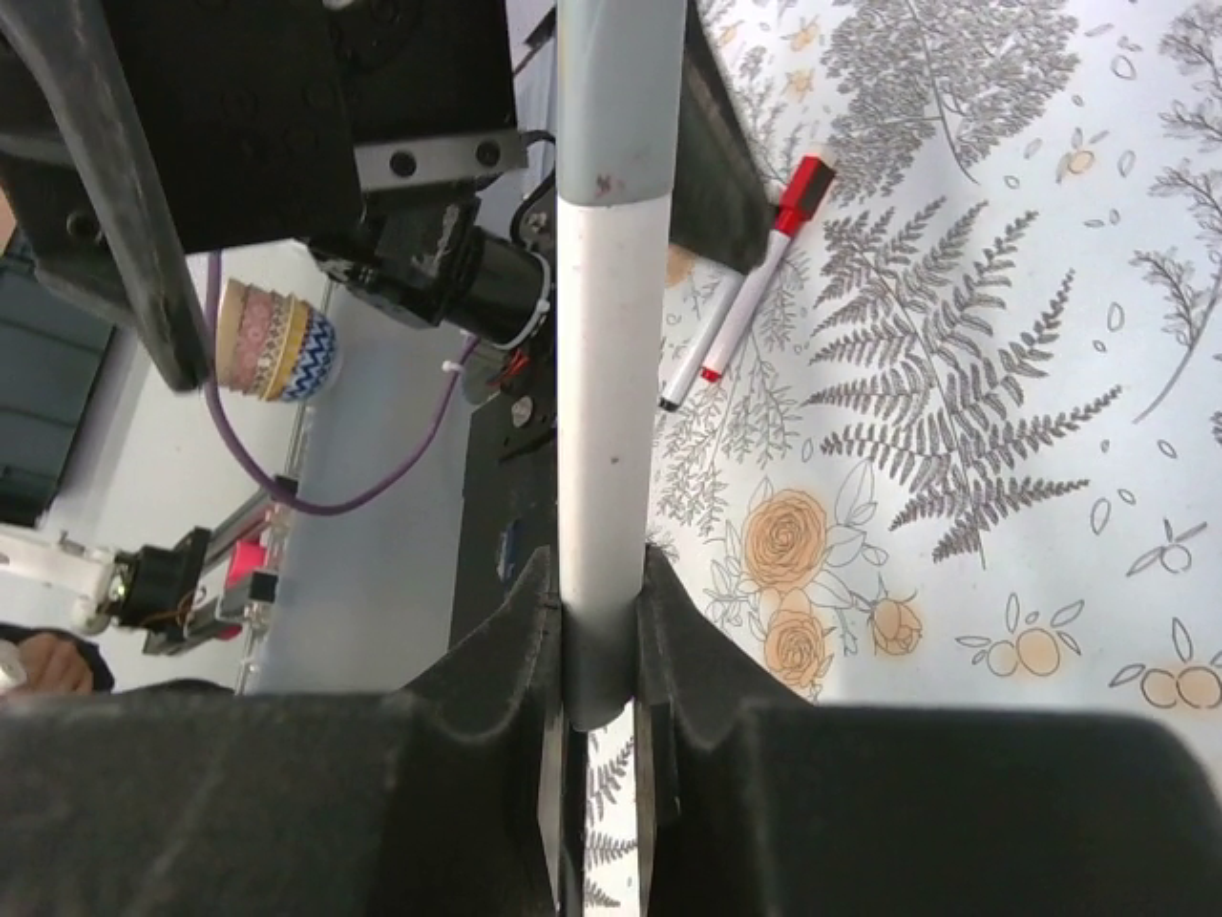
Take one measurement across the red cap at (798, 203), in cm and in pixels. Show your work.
Physical size ≈ 3.3 cm
Edges: (783, 232), (822, 161)
Apparent size = √((822 - 783)² + (232 - 161)²) = 81 px
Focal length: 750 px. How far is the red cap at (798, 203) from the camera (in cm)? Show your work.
Depth = focal length · physical size / apparent size = 750 · 3.3 / 81 = 30.6 cm
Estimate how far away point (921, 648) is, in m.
0.232
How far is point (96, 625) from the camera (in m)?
0.915
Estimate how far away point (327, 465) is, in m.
0.760
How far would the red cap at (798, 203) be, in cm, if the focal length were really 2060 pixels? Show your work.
Depth = focal length · physical size / apparent size = 2060 · 3.3 / 81 = 83.9 cm
